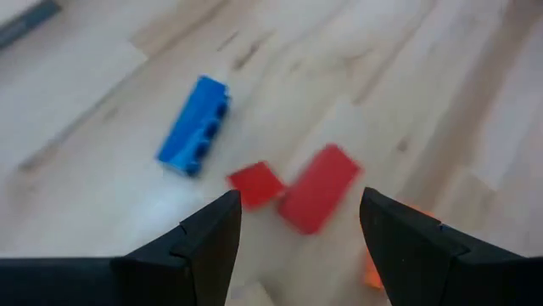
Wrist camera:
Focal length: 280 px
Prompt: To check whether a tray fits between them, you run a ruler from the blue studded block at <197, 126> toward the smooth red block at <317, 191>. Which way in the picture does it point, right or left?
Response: right

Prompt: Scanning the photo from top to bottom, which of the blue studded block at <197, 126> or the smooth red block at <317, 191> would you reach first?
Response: the blue studded block

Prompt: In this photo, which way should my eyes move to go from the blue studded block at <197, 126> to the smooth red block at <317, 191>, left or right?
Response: right

